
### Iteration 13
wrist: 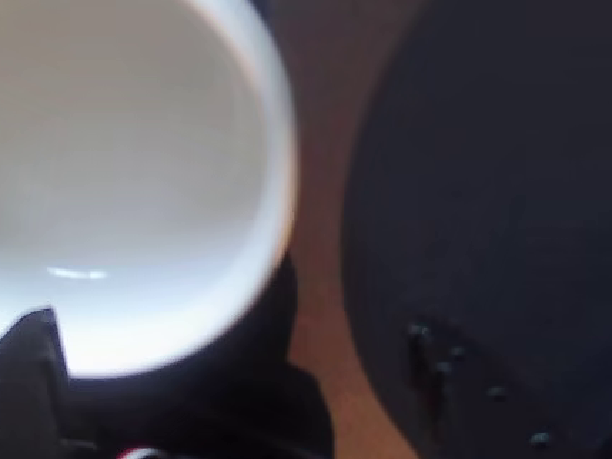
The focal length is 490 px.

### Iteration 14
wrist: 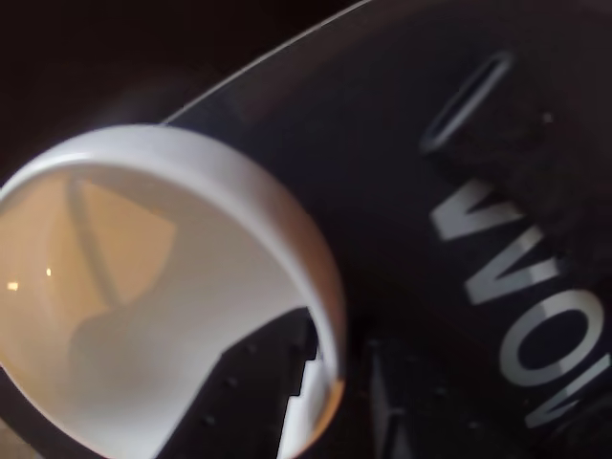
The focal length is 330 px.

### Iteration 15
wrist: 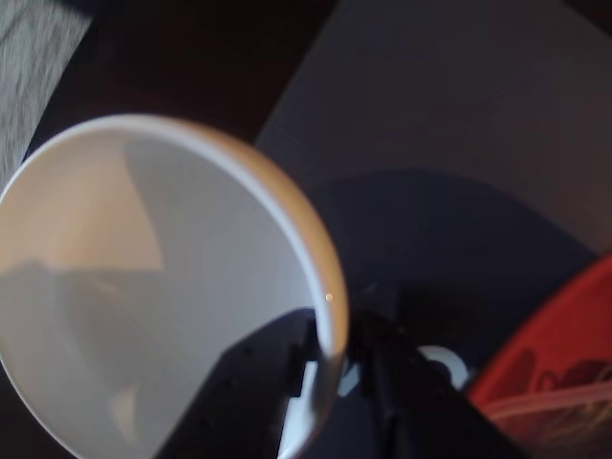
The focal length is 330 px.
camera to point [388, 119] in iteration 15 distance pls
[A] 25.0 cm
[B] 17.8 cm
[B] 17.8 cm

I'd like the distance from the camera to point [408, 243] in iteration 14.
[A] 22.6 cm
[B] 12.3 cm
[B] 12.3 cm

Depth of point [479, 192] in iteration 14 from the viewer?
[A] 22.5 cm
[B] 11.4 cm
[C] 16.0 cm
[B] 11.4 cm

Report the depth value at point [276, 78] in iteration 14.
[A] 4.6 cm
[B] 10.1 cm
[B] 10.1 cm

